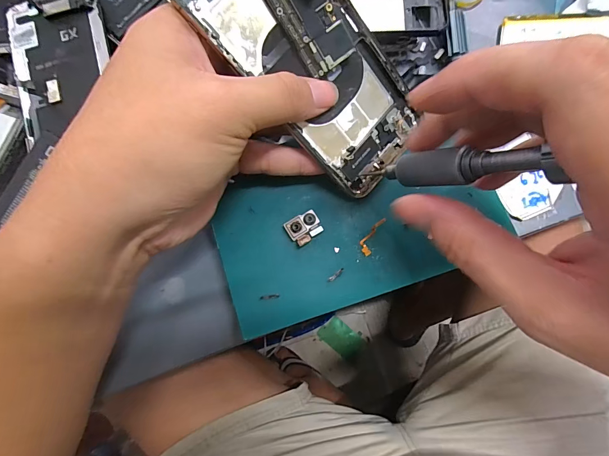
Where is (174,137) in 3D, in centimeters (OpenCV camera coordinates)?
(-4.7, -3.3, 11.9)

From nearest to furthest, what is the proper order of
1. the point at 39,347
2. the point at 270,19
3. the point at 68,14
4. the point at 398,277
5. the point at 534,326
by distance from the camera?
1. the point at 534,326
2. the point at 39,347
3. the point at 270,19
4. the point at 398,277
5. the point at 68,14

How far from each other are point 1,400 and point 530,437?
1.535 feet

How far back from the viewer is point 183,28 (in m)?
0.14

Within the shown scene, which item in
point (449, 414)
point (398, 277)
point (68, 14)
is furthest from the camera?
point (449, 414)

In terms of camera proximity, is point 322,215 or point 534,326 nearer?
point 534,326

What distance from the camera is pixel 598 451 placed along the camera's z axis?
0.36 meters

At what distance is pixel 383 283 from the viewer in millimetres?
187

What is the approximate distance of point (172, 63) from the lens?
132 mm

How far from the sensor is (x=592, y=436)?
1.204ft

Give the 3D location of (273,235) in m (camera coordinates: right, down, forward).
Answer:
(-0.018, 0.004, 0.194)

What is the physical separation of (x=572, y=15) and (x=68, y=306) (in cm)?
34.2

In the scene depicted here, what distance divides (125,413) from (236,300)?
33.0 cm

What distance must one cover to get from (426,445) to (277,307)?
0.32 m

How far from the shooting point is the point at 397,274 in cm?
18.7

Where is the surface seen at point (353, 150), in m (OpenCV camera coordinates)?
(0.028, -0.045, 0.190)

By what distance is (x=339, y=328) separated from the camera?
0.88 m

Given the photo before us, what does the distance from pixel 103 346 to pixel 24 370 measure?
0.03 meters

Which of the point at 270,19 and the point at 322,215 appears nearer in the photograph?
the point at 270,19

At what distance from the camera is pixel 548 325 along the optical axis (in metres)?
0.11

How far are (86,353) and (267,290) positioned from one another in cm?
9.0

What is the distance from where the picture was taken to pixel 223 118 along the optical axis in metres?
0.13

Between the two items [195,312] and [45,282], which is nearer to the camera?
[45,282]
